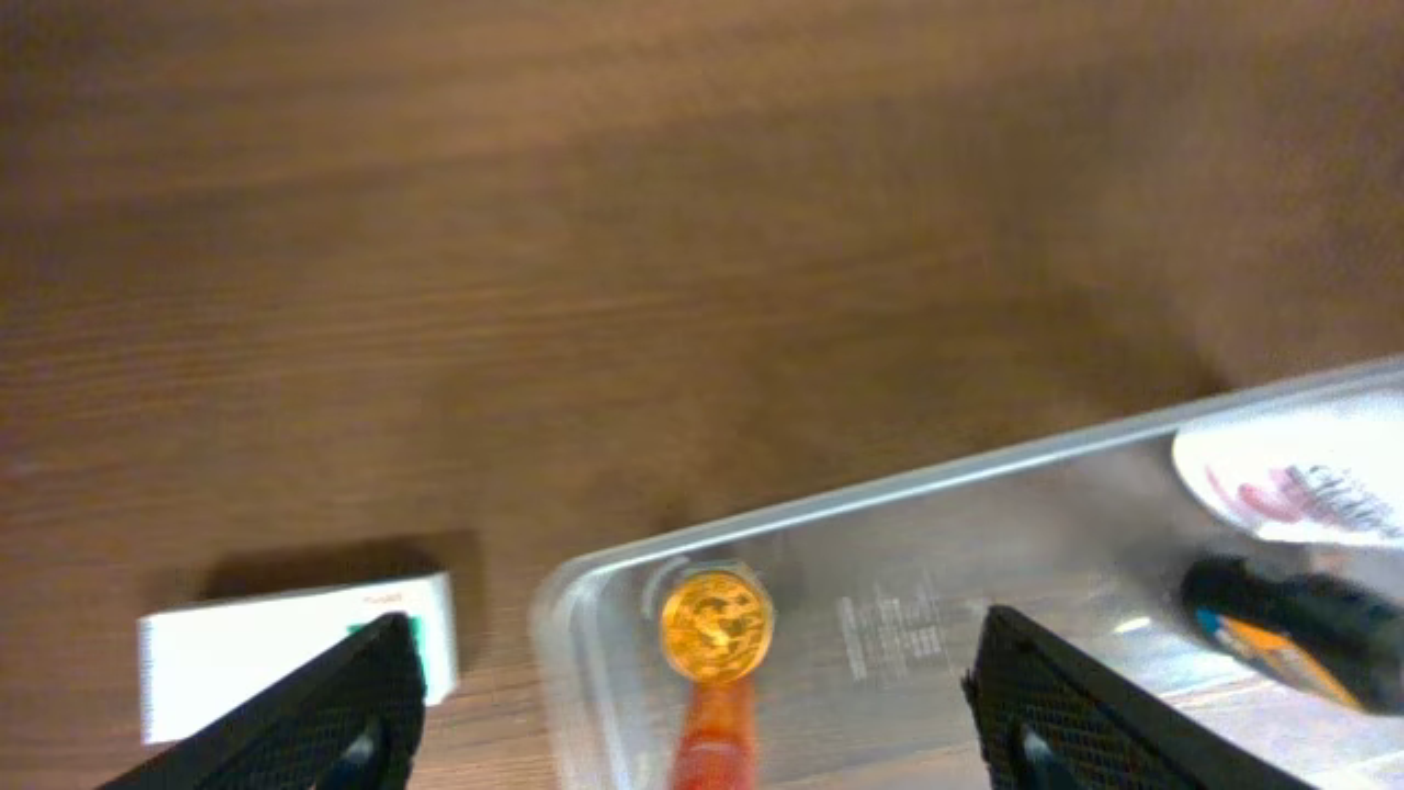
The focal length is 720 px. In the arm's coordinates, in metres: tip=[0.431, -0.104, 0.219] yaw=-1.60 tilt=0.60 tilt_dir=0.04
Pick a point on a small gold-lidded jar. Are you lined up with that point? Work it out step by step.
Small gold-lidded jar: at (718, 613)
Where the gripper would land if lowered vertically: (724, 544)
Offset right in the picture ≈ -0.001 m
Offset up in the picture ≈ -0.022 m
Picture right, in the arm's axes = (cos(yaw), sin(yaw)) = (cos(-1.60), sin(-1.60)) = (-0.029, -1.000)
Picture up, in the arm's axes = (-sin(yaw), cos(yaw)) = (1.000, -0.029)
Move = offset right × picture right + offset up × picture up = -0.001 × (-0.029, -1.000) + (-0.022) × (1.000, -0.029) = (-0.022, 0.002) m
Goal = tip + move = (0.431, -0.104) + (-0.022, 0.002) = (0.409, -0.102) m
Distance to move = √((-0.022)² + 0.002²) = 0.022 m
Lined up (within 0.02 m)? 0.022 ≥ 0.02, so no
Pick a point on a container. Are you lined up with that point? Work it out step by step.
Container: at (1056, 527)
Where the gripper would land if lowered vertically: (724, 544)
Offset right in the picture ≈ 0.147 m
Offset up in the picture ≈ 0.008 m
Picture right, in the arm's axes = (cos(yaw), sin(yaw)) = (cos(-1.60), sin(-1.60)) = (-0.029, -1.000)
Picture up, in the arm's axes = (-sin(yaw), cos(yaw)) = (1.000, -0.029)
Move = offset right × picture right + offset up × picture up = 0.147 × (-0.029, -1.000) + 0.008 × (1.000, -0.029) = (0.004, -0.147) m
Goal = tip + move = (0.431, -0.104) + (0.004, -0.147) = (0.435, -0.251) m
Distance to move = √(0.004² + (-0.147)²) = 0.147 m
Lined up (within 0.02 m)? 0.147 ≥ 0.02, so no
